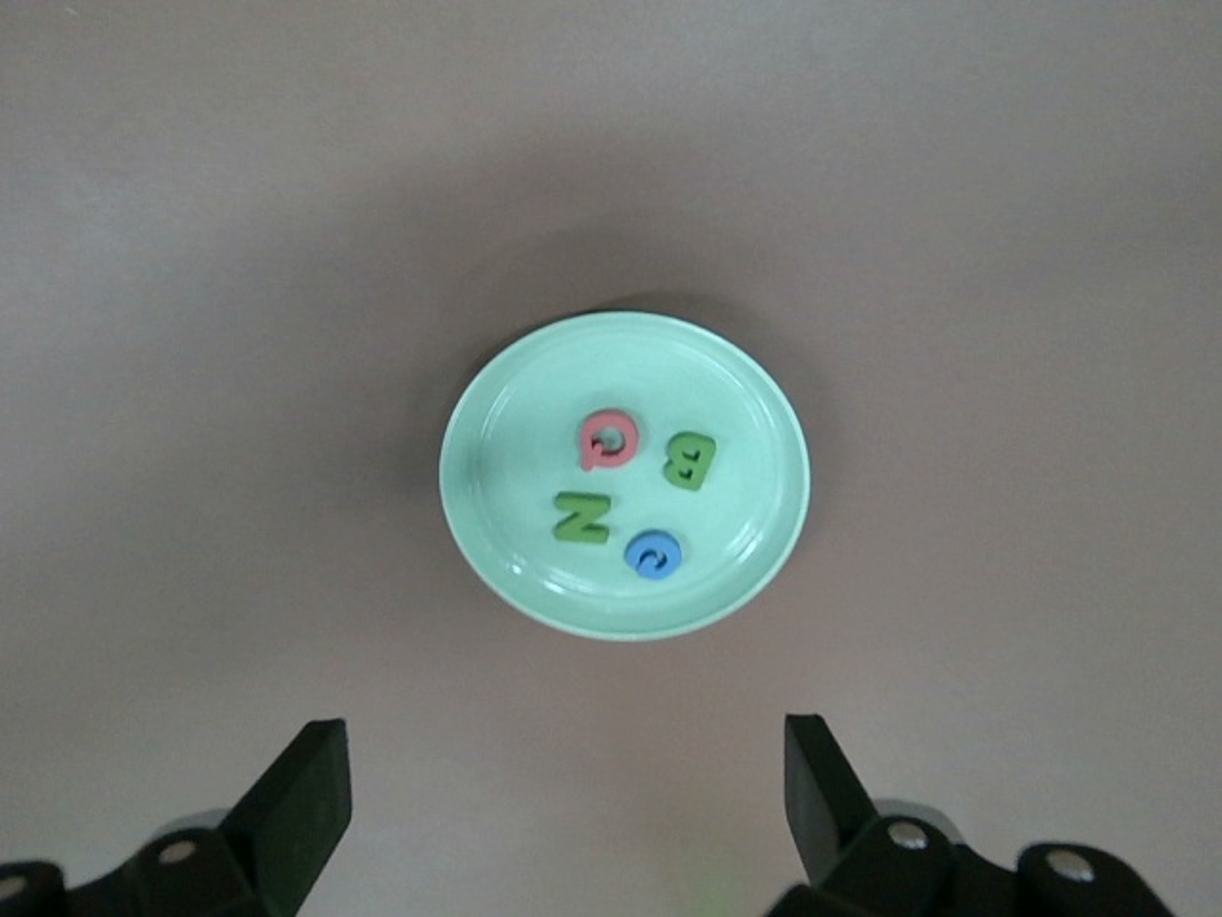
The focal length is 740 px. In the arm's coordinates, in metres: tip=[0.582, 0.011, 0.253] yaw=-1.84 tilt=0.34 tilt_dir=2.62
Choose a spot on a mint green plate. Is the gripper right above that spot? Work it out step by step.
Mint green plate: at (652, 367)
Going straight down, the gripper lands at: (629, 368)
Error right in the image ≈ 0.012 m
Error up in the image ≈ 0.000 m
Image right, in the arm's axes = (cos(yaw), sin(yaw)) = (cos(-1.84), sin(-1.84)) = (-0.266, -0.964)
Image up, in the arm's axes = (-sin(yaw), cos(yaw)) = (0.964, -0.266)
Move = error right * image right + error up * image up = 0.012 * (-0.266, -0.964) + 0.000 * (0.964, -0.266) = (-0.003, -0.012) m
New position = tip + move = (0.582, 0.011) + (-0.003, -0.012) = (0.579, -0.001) m
Length of the move = sqrt((-0.003)^2 + (-0.012)^2) = 0.012 m
Lined up (within 0.02 m)? 0.012 < 0.02, so yes
